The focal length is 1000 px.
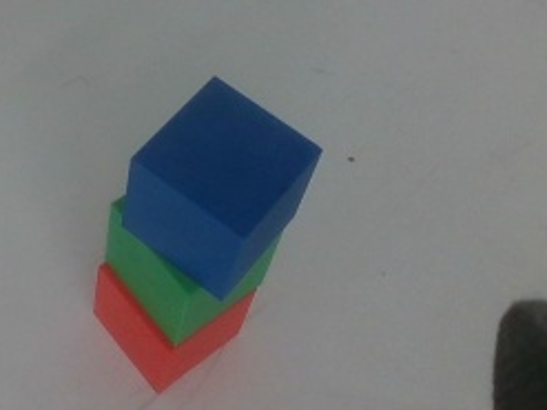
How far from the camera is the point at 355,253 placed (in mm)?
531

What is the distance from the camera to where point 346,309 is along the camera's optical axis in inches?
20.19

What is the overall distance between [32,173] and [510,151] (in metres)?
0.265

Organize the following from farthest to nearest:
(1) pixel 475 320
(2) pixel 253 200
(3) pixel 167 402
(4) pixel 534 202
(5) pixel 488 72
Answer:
(5) pixel 488 72 > (4) pixel 534 202 > (1) pixel 475 320 > (3) pixel 167 402 > (2) pixel 253 200

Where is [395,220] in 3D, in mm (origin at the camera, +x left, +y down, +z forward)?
(-64, 8, 545)

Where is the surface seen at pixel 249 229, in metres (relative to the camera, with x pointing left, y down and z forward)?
(0.008, 0.008, 0.344)

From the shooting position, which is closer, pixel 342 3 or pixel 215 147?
pixel 215 147

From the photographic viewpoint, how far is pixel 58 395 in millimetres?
466

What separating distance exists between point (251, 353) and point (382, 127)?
161 millimetres

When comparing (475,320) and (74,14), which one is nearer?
(475,320)

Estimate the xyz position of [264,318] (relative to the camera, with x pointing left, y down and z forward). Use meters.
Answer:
(0.005, 0.056, 0.503)

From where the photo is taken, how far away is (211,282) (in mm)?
376

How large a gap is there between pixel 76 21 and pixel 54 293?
7.35 inches

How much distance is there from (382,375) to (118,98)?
213mm

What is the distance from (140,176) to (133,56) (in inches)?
9.76

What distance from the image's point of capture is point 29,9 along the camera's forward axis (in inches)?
23.46

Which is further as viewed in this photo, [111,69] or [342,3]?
[342,3]

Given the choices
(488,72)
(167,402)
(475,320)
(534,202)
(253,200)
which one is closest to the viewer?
(253,200)

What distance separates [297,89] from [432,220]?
11.0 cm

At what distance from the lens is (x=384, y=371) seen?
0.497m

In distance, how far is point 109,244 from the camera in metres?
0.411

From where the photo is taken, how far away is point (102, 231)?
51.9 centimetres

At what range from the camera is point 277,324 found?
0.502m
